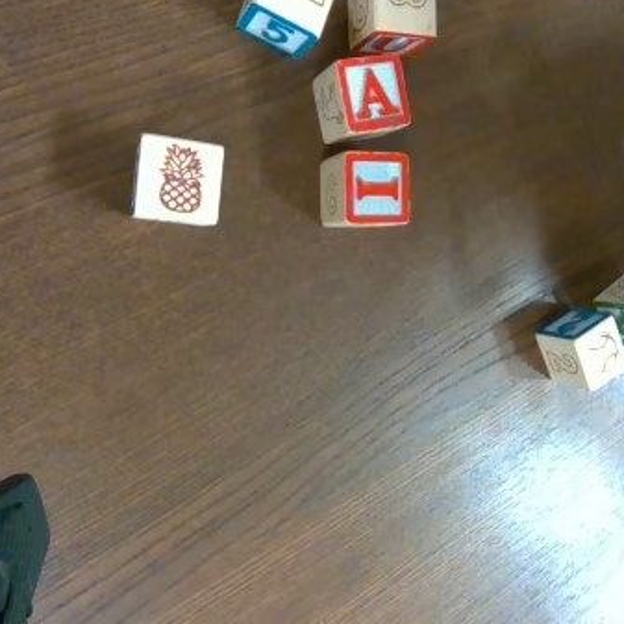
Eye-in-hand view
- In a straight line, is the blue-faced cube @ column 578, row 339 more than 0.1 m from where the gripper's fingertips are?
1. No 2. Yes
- 2. Yes
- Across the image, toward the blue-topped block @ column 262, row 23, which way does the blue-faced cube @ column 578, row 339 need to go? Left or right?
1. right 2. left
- 2. left
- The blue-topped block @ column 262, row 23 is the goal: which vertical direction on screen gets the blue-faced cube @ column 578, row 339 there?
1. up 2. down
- 1. up
